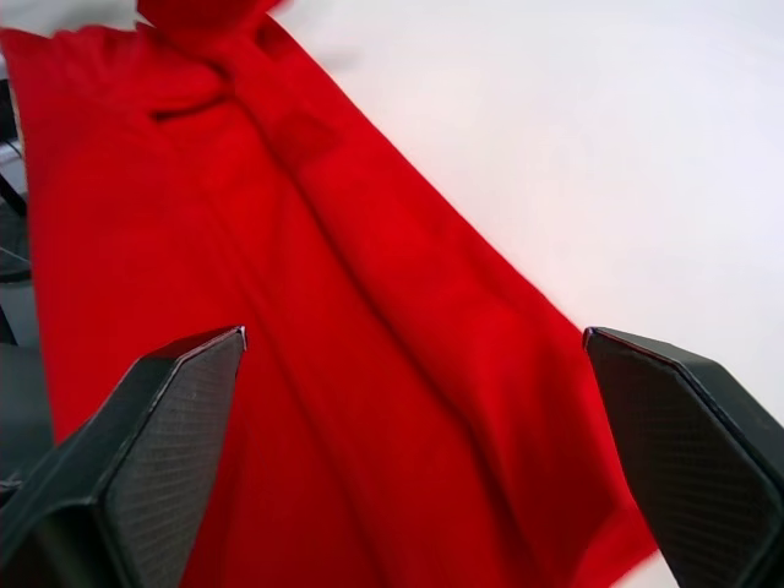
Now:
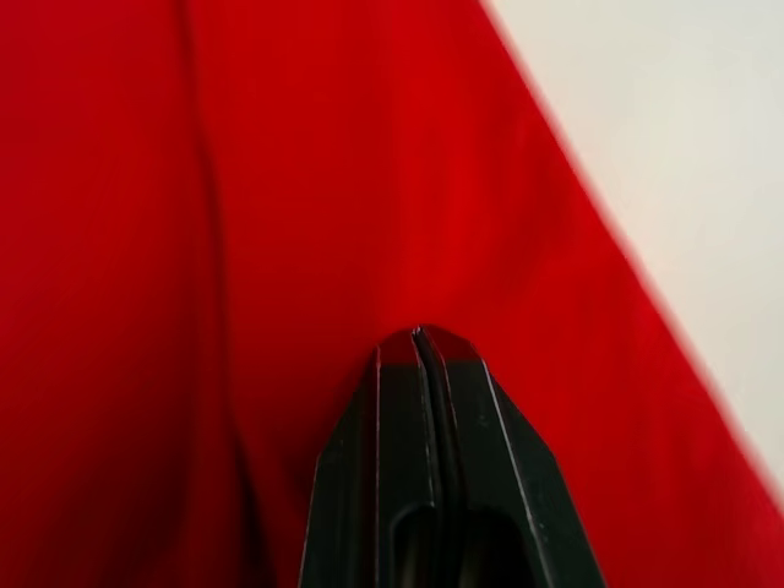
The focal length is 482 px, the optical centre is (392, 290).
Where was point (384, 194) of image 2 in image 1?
[342, 308]
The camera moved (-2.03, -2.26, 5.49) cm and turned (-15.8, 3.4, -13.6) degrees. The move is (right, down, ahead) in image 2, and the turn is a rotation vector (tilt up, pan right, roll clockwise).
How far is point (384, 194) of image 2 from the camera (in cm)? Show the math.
In image 1: (342, 308)
Lens distortion: small
With the camera's turn undone = (342, 308) rotated by (15.8, -3.4, 13.6) degrees = (324, 157)
Parallax in x = 324 - 384 = -60 px
Pixels from centre = 324 - 392 = -68 px
Depth = (focal length · move right - pixels from centre · move ahead) / parallax = (482 · (-2.03) - (-68) · 5.49) / (-60) = (-978.46 - (-373.32)) / (-60) = -605.14 / (-60) = 10.1 cm
